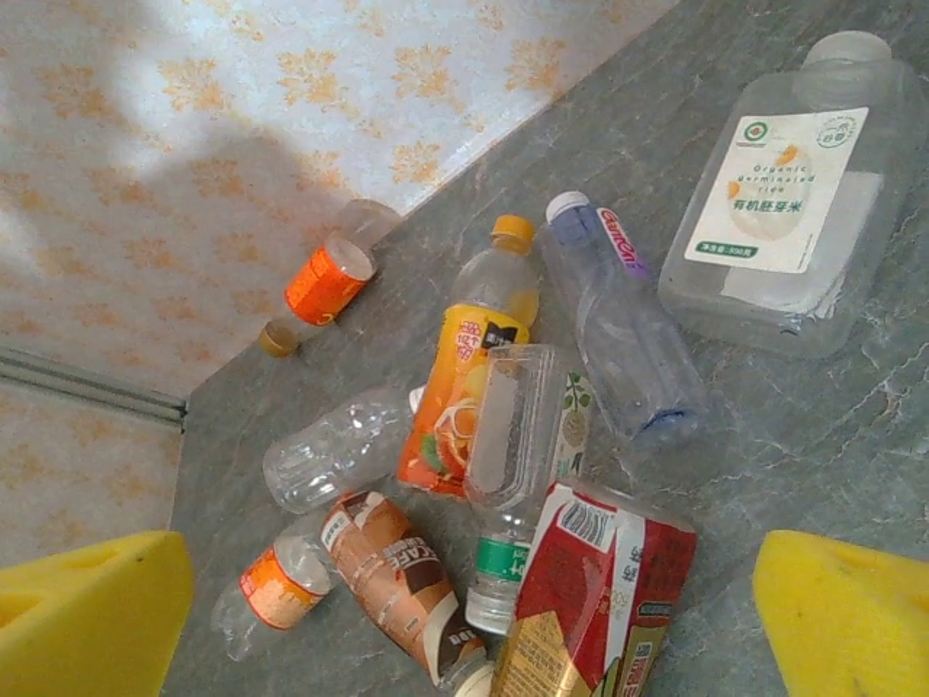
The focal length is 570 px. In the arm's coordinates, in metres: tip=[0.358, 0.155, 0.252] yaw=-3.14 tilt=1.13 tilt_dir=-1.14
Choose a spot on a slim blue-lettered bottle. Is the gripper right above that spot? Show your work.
Slim blue-lettered bottle: at (649, 391)
Going straight down, the gripper lands at: (833, 619)
Gap right in the image ≈ -0.042 m
Gap up in the image ≈ 0.104 m
Image right, in the arm's axes = (cos(yaw), sin(yaw)) = (cos(-3.14), sin(-3.14)) = (-1.000, -0.002)
Image up, in the arm's axes = (-sin(yaw), cos(yaw)) = (0.002, -1.000)
Move = gap right × image right + gap up × image up = -0.042 × (-1.000, -0.002) + 0.104 × (0.002, -1.000) = (0.042, -0.104) m
Goal = tip + move = (0.358, 0.155) + (0.042, -0.104) = (0.400, 0.051) m
Length of the move = √(0.042² + (-0.104)²) = 0.112 m
Lined up (within 0.02 m)? 0.112 ≥ 0.02, so no
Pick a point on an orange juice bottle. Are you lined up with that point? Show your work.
Orange juice bottle: at (495, 291)
Going straight down, the gripper lands at: (833, 619)
Gap right in the image ≈ -0.135 m
Gap up in the image ≈ 0.206 m
Image right, in the arm's axes = (cos(yaw), sin(yaw)) = (cos(-3.14), sin(-3.14)) = (-1.000, -0.002)
Image up, in the arm's axes = (-sin(yaw), cos(yaw)) = (0.002, -1.000)
Move = gap right × image right + gap up × image up = -0.135 × (-1.000, -0.002) + 0.206 × (0.002, -1.000) = (0.135, -0.206) m
Goal = tip + move = (0.358, 0.155) + (0.135, -0.206) = (0.493, -0.051) m
Length of the move = √(0.135² + (-0.206)²) = 0.246 m
Lined up (within 0.02 m)? 0.246 ≥ 0.02, so no
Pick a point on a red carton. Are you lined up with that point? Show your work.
Red carton: at (607, 565)
Going straight down, the gripper lands at: (833, 619)
Gap right in the image ≈ -0.069 m
Gap up in the image ≈ 0.022 m
Image right, in the arm's axes = (cos(yaw), sin(yaw)) = (cos(-3.14), sin(-3.14)) = (-1.000, -0.002)
Image up, in the arm's axes = (-sin(yaw), cos(yaw)) = (0.002, -1.000)
Move = gap right × image right + gap up × image up = -0.069 × (-1.000, -0.002) + 0.022 × (0.002, -1.000) = (0.069, -0.022) m
Goal = tip + move = (0.358, 0.155) + (0.069, -0.022) = (0.427, 0.133) m
Length of the move = √(0.069² + (-0.022)²) = 0.072 m
Lined up (within 0.02 m)? 0.072 ≥ 0.02, so no
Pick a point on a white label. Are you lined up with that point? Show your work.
White label: at (775, 185)
Going straight down, the gripper lands at: (833, 619)
Gap right in the image ≈ 0.041 m, ignoring height (the point only appears left of the landing spot because of the viewpoint)
Gap up in the image ≈ 0.191 m
Image right, in the arm's axes = (cos(yaw), sin(yaw)) = (cos(-3.14), sin(-3.14)) = (-1.000, -0.002)
Image up, in the arm's axes = (-sin(yaw), cos(yaw)) = (0.002, -1.000)
Move = gap right × image right + gap up × image up = 0.041 × (-1.000, -0.002) + 0.191 × (0.002, -1.000) = (-0.041, -0.191) m
Goal = tip + move = (0.358, 0.155) + (-0.041, -0.191) = (0.317, -0.036) m
Length of the move = √((-0.041)² + (-0.191)²) = 0.195 m
Lined up (within 0.02 m)? 0.195 ≥ 0.02, so no
